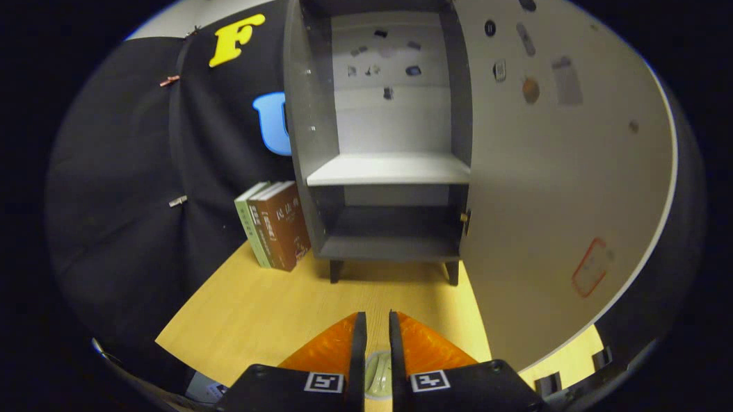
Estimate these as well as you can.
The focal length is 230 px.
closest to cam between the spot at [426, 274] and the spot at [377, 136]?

the spot at [426, 274]

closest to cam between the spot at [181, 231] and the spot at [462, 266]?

the spot at [462, 266]

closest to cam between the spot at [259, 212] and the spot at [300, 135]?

the spot at [300, 135]

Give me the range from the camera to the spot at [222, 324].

41.3 centimeters

